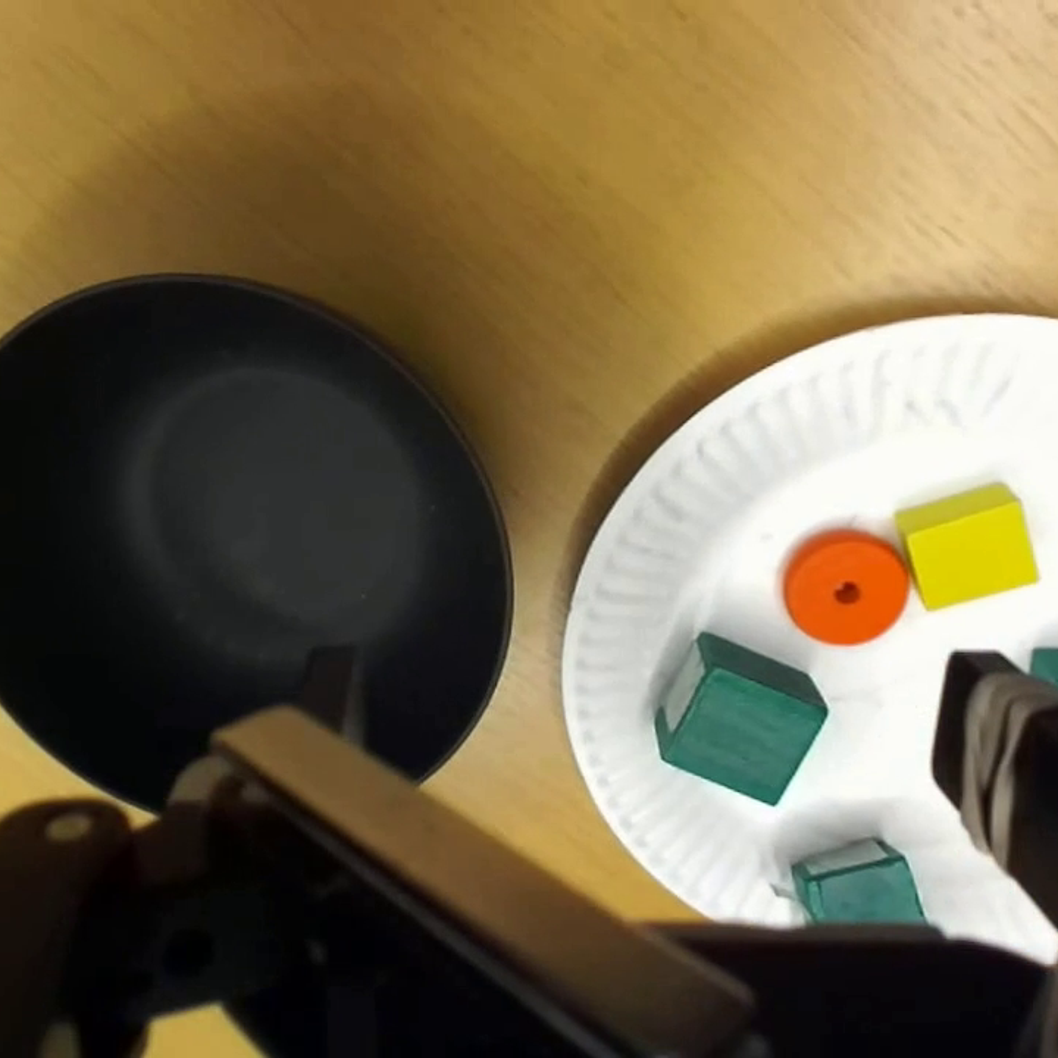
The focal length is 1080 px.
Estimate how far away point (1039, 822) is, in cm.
13.5
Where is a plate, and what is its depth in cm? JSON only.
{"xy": [938, 406], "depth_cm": 31.7}
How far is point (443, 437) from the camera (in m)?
0.334
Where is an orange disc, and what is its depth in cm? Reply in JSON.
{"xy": [847, 578], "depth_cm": 33.5}
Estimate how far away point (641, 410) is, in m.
0.337
